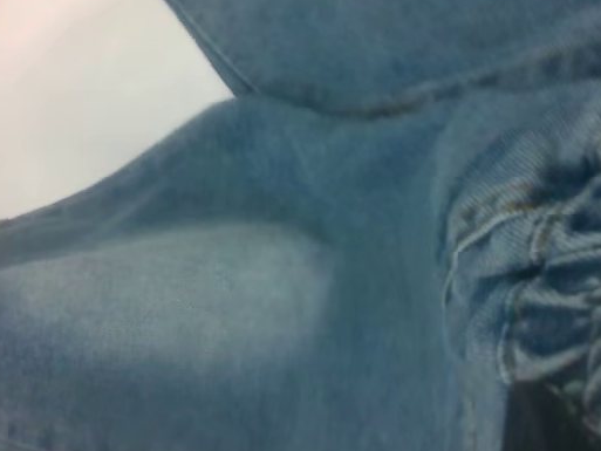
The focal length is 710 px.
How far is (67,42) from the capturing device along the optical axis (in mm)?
600

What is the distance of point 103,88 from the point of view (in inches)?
21.54

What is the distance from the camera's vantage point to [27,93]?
667 millimetres

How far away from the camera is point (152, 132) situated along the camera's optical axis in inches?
19.25

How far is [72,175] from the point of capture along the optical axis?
0.588m

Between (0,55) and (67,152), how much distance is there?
204 mm

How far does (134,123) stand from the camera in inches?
20.00

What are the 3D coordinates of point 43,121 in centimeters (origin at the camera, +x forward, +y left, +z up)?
(63.5, 22.6, 9.2)

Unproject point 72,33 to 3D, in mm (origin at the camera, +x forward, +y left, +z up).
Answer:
(594, 188, 158)

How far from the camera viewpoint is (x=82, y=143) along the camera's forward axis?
22.57 inches

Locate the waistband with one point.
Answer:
(591, 303)

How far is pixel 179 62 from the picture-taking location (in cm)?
46.4
